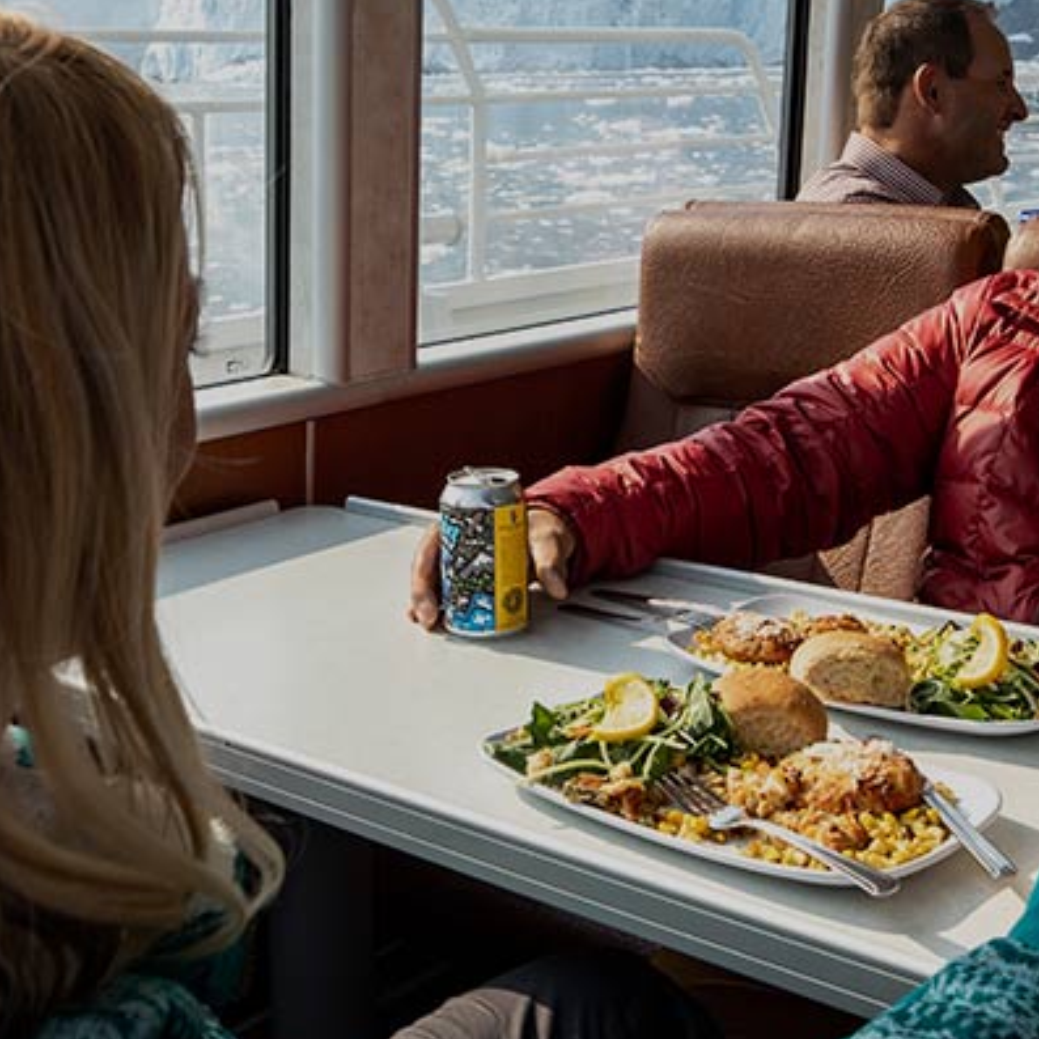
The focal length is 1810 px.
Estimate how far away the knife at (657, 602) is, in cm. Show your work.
Edge pixels: (583, 591), (719, 616)
Actual size across the line of sight ≈ 15.2 cm
Size in pixels = √((719 - 583)² + (616 - 591)²) = 138 px
Distance = focal length × actual size / size in pixels = 1810 × 15.2 / 138 = 199.4 cm
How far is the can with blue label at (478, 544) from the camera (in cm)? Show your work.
Edge pixels: (480, 468), (487, 639)
Actual size across the line of sight ≈ 17.6 cm
Size in pixels = √((487 - 480)² + (639 - 468)²) = 171 px
Distance = focal length × actual size / size in pixels = 1810 × 17.6 / 171 = 186.3 cm
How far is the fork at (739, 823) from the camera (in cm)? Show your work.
Edge pixels: (664, 781), (890, 895)
Actual size across the line of sight ≈ 19.5 cm
Size in pixels = √((890 - 664)² + (895 - 781)²) = 253 px
Distance = focal length × actual size / size in pixels = 1810 × 19.5 / 253 = 139.5 cm
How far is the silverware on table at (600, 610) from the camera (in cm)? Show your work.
Edge pixels: (555, 601), (661, 623)
Actual size across the line of sight ≈ 11.7 cm
Size in pixels = √((661 - 555)² + (623 - 601)²) = 108 px
Distance = focal length × actual size / size in pixels = 1810 × 11.7 / 108 = 196.1 cm
